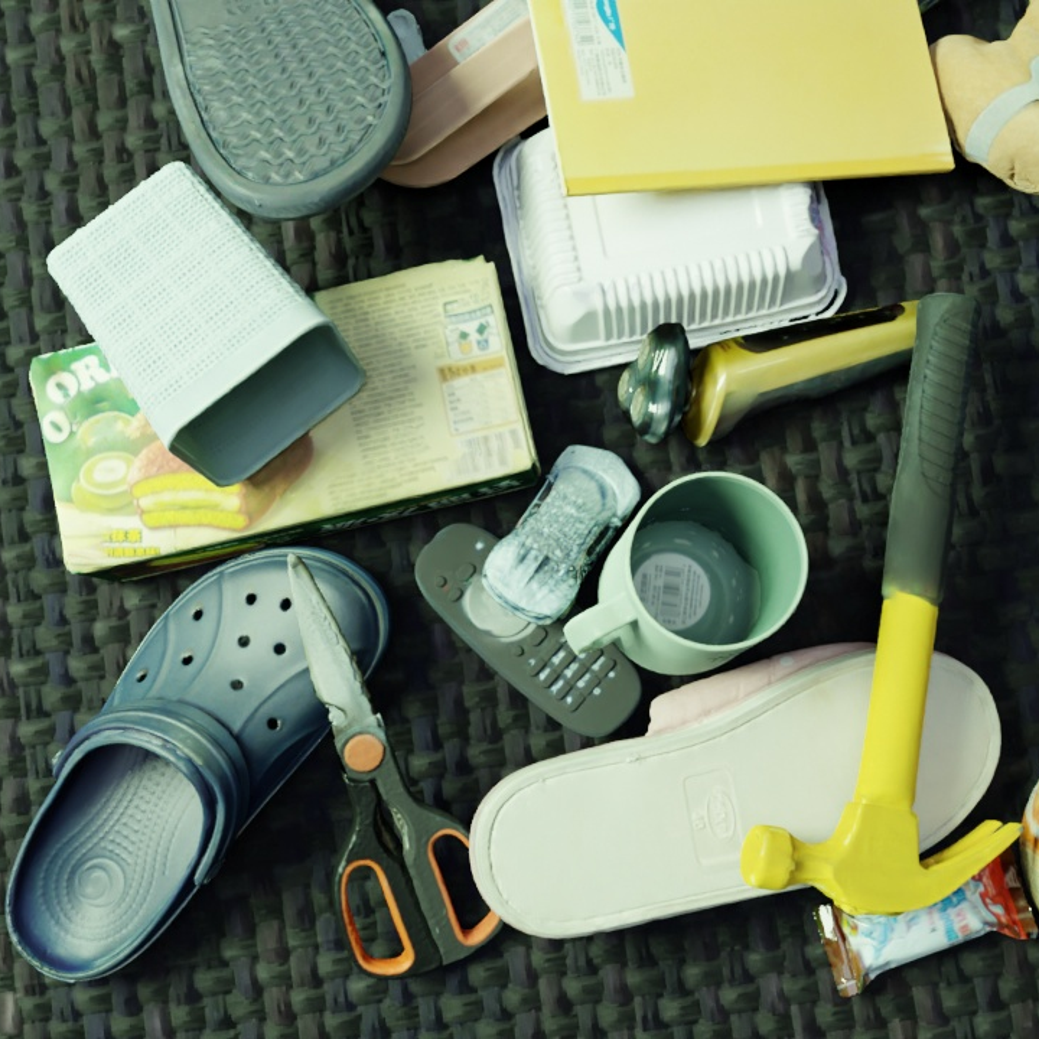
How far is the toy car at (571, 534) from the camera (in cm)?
67.4
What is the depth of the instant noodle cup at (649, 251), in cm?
68.9
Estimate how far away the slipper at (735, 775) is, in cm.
65.6
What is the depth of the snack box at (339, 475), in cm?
68.0
